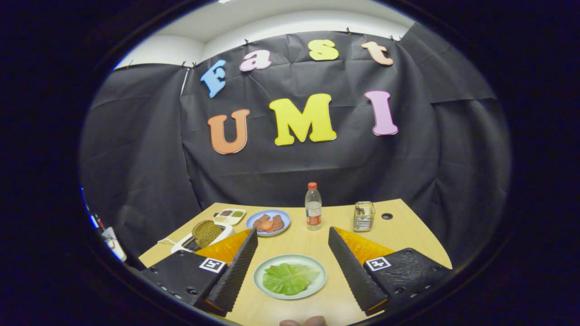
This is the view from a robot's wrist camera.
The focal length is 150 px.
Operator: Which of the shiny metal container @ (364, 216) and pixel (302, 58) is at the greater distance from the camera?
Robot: Pixel (302, 58).
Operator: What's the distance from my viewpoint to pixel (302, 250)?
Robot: The camera is 42.7 centimetres from pixel (302, 250).
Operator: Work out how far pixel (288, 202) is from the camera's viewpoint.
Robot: Around 89.5 centimetres.
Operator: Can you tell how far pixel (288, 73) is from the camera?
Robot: That's 72.9 centimetres.
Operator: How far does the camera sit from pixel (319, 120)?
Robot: Close to 77.5 centimetres.
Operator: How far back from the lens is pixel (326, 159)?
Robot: Around 81.4 centimetres.
